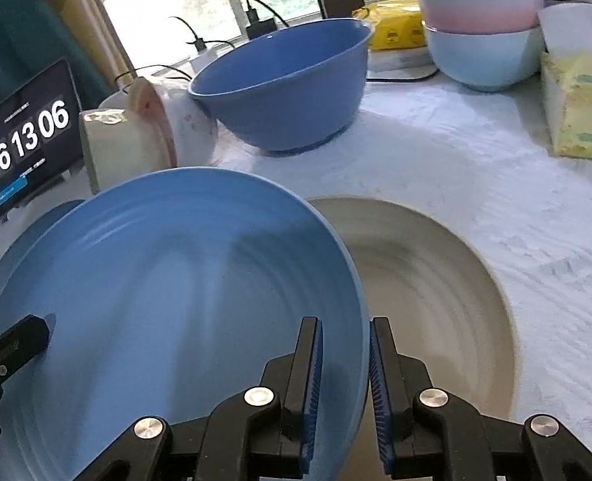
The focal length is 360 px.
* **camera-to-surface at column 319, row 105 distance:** 25.3 centimetres
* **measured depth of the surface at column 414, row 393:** 7.9 centimetres
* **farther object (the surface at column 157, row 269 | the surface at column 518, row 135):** the surface at column 518, row 135
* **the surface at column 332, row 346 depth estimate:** 12.9 centimetres
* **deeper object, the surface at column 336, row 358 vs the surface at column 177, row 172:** the surface at column 177, row 172
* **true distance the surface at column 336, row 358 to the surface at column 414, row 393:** 4.7 centimetres
